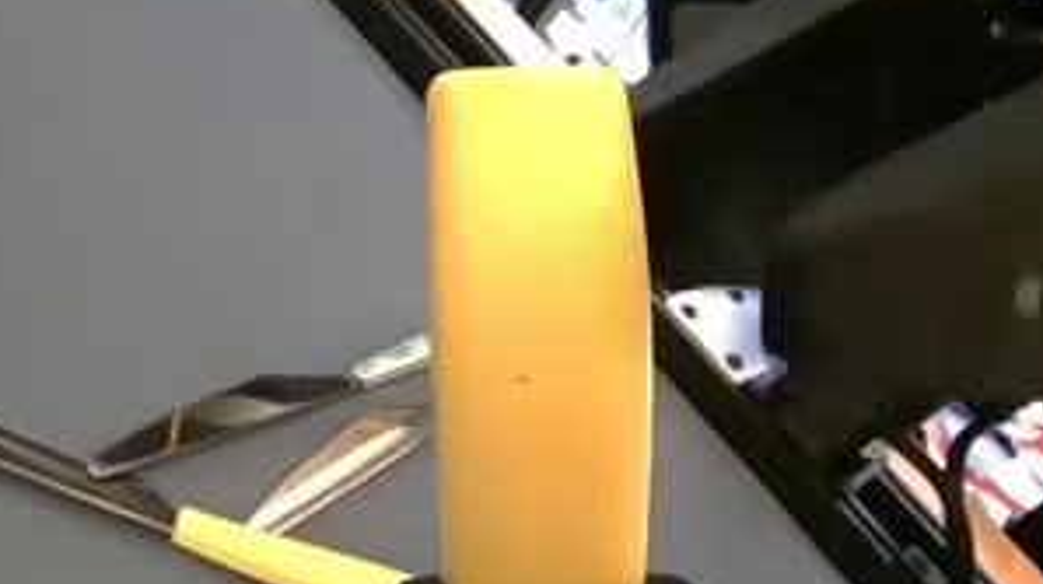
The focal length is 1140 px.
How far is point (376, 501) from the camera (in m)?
0.350
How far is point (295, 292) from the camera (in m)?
0.398
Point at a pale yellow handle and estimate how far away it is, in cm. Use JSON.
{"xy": [537, 187], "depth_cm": 9.6}
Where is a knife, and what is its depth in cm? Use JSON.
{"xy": [334, 578], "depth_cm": 30.6}
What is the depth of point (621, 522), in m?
0.099
